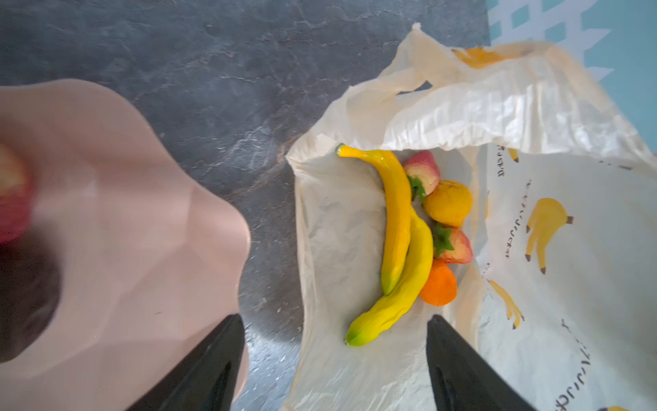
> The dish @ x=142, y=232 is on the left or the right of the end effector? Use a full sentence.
Relative to the gripper, the dish @ x=142, y=232 is on the left.
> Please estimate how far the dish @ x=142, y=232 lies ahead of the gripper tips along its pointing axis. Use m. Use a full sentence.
Along the gripper's pointing direction, the dish @ x=142, y=232 lies ahead of the fingertips by 0.078 m.
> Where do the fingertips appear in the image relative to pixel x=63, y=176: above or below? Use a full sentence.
In the image, the fingertips are below pixel x=63, y=176.
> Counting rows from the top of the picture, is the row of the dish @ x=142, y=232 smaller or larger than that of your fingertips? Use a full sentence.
The row number is smaller for the dish @ x=142, y=232.
